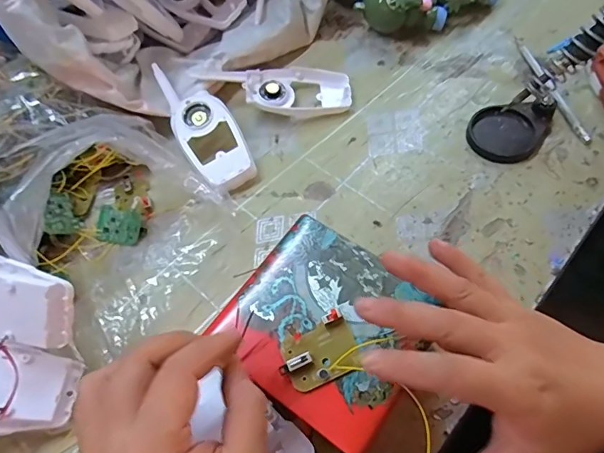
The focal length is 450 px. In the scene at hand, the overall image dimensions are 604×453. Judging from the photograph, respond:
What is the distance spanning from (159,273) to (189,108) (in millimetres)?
169

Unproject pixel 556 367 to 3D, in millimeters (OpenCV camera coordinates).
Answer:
(128, 71, 219)

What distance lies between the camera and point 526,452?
0.724ft

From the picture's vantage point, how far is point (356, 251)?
29.5 cm

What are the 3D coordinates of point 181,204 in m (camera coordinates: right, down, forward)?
(-0.117, -0.022, 0.444)

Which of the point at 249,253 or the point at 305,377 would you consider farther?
the point at 249,253

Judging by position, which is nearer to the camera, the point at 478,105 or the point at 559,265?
the point at 559,265

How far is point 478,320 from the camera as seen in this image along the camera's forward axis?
22.3cm

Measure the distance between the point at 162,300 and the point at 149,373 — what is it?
0.636 feet

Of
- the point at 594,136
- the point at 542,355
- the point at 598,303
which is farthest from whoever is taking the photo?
the point at 598,303

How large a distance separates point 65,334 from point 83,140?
0.147 meters

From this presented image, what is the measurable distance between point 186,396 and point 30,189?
0.734 feet

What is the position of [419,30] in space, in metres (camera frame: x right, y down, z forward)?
(0.139, -0.230, 0.520)

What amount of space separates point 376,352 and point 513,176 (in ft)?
0.919

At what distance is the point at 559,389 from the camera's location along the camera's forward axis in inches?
8.40

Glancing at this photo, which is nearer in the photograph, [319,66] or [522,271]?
[522,271]

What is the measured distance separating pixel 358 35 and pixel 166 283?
36.6cm

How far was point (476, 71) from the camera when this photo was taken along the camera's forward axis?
493 millimetres

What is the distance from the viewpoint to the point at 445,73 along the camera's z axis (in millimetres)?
494

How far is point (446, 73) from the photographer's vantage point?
0.494m

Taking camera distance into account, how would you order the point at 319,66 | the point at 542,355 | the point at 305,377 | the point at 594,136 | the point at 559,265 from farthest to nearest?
1. the point at 319,66
2. the point at 594,136
3. the point at 559,265
4. the point at 305,377
5. the point at 542,355

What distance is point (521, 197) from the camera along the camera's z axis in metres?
0.406

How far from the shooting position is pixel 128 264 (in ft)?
1.359
